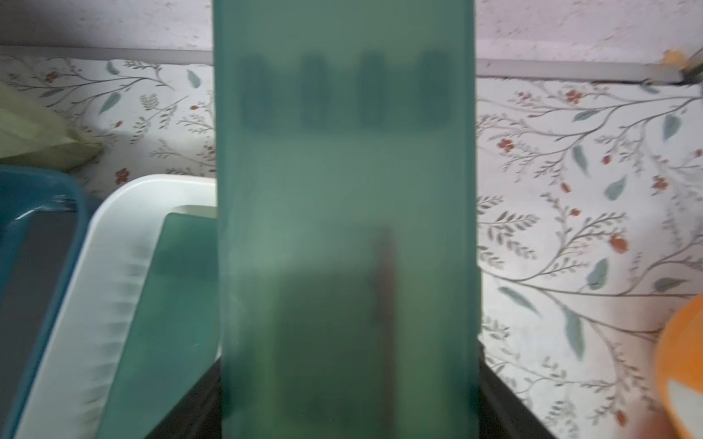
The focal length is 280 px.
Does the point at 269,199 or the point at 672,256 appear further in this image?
the point at 672,256

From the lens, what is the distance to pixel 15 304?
0.245 metres

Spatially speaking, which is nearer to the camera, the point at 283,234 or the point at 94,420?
the point at 283,234

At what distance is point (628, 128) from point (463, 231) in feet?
1.116

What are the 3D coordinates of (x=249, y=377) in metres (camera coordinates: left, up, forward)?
(0.029, -0.041, 0.082)

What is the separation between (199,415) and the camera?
0.238 feet

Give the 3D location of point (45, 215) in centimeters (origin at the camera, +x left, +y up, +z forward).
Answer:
(28.6, 0.4, 26.1)

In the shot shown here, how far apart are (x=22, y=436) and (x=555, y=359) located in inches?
15.31

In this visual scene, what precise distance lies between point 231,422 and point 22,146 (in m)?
0.338

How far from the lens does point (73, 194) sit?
224mm

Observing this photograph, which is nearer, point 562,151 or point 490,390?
point 490,390

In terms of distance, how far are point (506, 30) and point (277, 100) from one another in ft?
1.151

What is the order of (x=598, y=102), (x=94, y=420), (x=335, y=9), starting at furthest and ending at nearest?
(x=598, y=102)
(x=94, y=420)
(x=335, y=9)

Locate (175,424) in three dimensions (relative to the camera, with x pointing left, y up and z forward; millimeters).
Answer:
(42, -45, 68)

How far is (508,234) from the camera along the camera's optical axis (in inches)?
10.54

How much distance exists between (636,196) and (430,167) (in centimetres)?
31.6

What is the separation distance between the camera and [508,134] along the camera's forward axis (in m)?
0.292

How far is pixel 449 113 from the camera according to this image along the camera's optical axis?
75mm

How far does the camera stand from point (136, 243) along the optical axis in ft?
0.825

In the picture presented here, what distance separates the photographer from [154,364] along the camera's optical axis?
0.757 feet

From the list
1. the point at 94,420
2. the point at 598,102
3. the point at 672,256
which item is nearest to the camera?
the point at 94,420

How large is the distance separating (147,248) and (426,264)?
0.280 m

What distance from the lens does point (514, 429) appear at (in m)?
0.067
